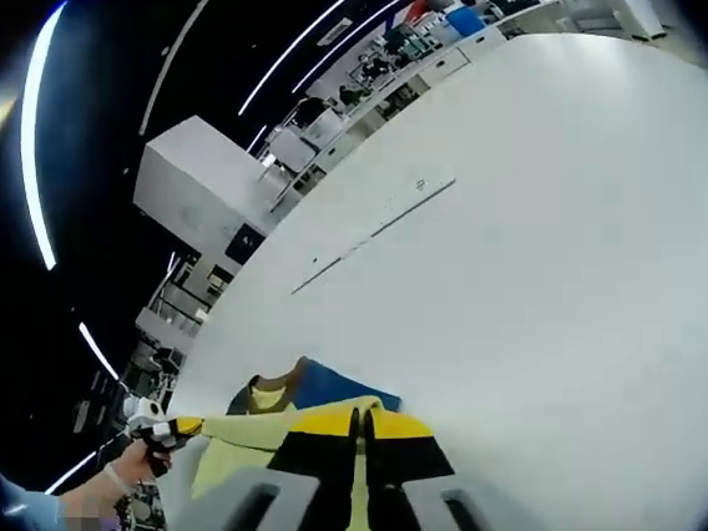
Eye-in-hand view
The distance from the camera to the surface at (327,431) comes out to 79 mm.
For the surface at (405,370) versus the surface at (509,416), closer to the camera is the surface at (509,416).
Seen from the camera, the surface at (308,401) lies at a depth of 192 mm.
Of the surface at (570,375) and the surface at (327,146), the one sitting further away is the surface at (327,146).
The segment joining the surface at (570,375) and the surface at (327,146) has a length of 2222 mm.
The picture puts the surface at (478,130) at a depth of 260 mm.
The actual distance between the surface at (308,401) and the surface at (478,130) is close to 337 mm.
